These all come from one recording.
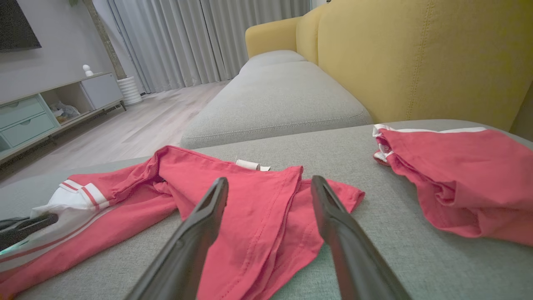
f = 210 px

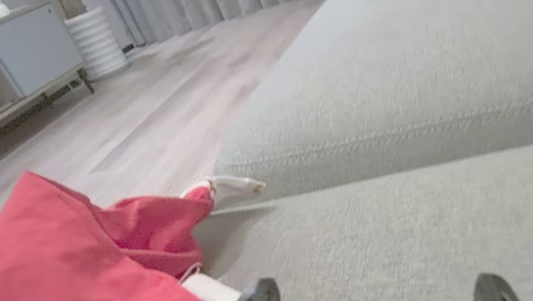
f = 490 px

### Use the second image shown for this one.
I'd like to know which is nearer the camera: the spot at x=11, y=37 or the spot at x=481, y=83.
The spot at x=481, y=83.

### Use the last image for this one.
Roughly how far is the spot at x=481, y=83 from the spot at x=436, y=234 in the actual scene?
10.2 inches.

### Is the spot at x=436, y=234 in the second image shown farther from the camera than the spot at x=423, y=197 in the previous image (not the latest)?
Yes.

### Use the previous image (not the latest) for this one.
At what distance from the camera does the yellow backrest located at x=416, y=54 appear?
16.9 inches.

